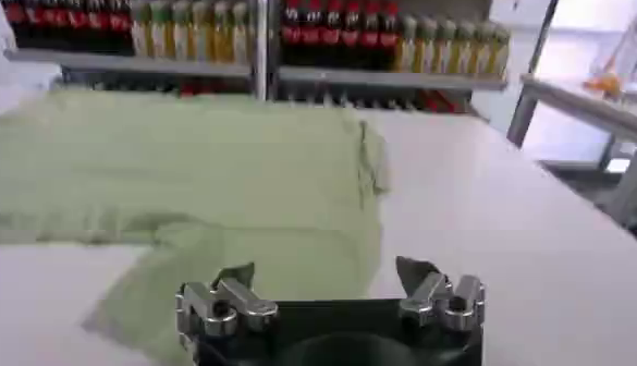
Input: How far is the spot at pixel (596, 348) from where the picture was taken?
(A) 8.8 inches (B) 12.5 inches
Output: A
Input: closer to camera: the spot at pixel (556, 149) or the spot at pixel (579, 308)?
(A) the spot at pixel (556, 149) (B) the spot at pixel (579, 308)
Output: B
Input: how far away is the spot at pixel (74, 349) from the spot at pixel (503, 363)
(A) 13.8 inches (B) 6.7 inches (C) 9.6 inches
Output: C
